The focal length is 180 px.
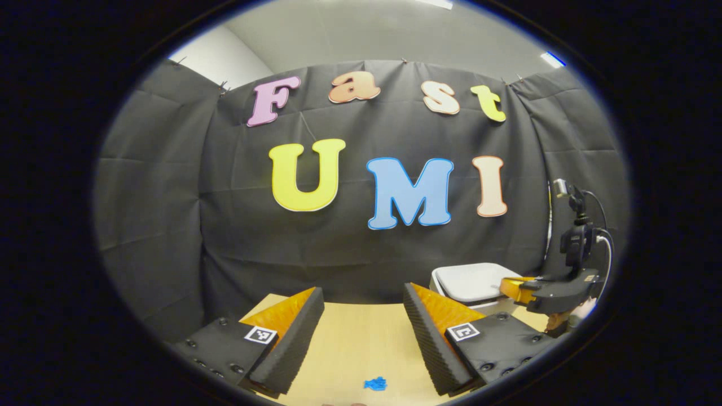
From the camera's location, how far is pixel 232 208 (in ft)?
2.423

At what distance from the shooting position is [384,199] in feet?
2.470

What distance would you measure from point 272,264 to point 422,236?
0.717m

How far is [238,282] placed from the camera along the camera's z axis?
75.4 centimetres

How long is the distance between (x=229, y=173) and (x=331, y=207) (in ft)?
1.925

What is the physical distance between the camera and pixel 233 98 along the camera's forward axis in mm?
739

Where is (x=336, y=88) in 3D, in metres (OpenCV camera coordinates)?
(-0.126, -0.723, 0.759)

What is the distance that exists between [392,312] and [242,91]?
5.347ft

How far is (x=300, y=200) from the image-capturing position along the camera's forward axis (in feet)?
2.440

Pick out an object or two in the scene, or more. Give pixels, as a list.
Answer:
- desktop garbage bin (472, 282)

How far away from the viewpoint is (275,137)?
2.456 feet

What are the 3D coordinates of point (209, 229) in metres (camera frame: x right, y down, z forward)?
(-0.831, 0.131, 0.733)

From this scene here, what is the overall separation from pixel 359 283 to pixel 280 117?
3.312ft

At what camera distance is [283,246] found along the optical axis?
2.470 feet

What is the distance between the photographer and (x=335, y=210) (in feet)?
2.485

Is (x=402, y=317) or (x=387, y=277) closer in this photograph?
(x=402, y=317)

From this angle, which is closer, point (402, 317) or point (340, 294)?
point (402, 317)
